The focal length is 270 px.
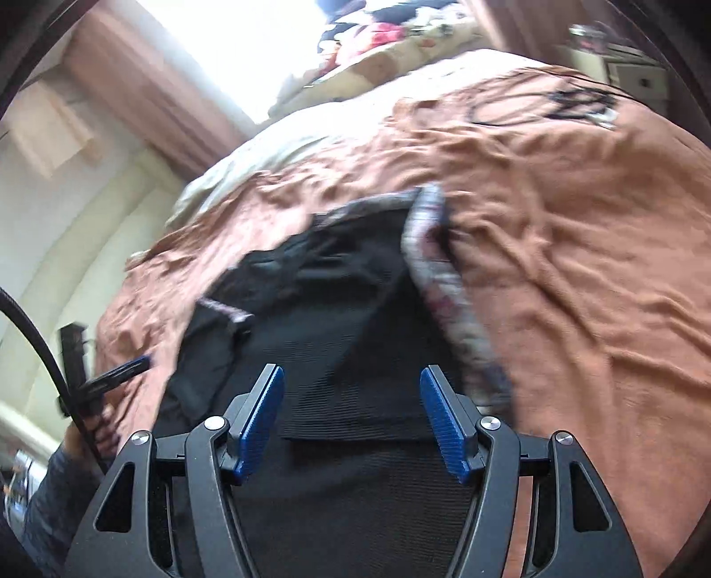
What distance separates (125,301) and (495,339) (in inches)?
45.38

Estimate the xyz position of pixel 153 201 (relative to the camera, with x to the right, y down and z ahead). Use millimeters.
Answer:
(-1270, -648, 1341)

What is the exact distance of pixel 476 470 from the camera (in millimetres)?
61

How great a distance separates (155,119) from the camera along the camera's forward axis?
3.220 feet

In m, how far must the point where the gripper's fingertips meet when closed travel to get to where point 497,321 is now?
0.147

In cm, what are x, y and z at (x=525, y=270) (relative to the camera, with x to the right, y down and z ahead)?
(15.4, -3.0, 21.6)

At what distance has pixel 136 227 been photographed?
120.1cm

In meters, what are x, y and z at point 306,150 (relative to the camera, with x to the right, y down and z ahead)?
(-0.143, -0.459, 0.737)

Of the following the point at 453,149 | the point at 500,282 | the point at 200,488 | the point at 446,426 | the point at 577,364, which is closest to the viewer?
the point at 200,488

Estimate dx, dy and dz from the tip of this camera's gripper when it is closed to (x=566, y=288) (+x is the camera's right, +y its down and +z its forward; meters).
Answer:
(0.176, -0.049, 0.054)

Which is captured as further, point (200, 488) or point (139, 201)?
point (139, 201)

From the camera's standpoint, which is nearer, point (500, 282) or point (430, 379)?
point (430, 379)

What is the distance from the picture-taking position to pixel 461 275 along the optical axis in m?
0.251

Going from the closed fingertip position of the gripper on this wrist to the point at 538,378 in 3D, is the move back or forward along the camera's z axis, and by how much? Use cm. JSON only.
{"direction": "forward", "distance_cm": 4.3}

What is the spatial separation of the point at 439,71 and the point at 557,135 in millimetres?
837

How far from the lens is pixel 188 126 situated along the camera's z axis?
3.597 ft

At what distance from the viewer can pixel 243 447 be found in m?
0.068

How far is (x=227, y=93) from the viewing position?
108.1cm

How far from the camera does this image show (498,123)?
13.58 inches

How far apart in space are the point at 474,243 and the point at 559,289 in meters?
0.101

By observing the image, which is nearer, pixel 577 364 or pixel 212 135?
pixel 577 364

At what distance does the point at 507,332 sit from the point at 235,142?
159.4cm

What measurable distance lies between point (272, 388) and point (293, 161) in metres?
0.791

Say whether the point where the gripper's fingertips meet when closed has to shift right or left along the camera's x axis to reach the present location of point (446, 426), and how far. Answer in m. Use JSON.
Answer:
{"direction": "right", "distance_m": 0.029}

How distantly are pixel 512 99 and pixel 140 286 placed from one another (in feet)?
4.133

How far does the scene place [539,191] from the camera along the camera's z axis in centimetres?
22.4

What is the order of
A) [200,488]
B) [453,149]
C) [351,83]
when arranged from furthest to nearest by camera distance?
[351,83], [453,149], [200,488]
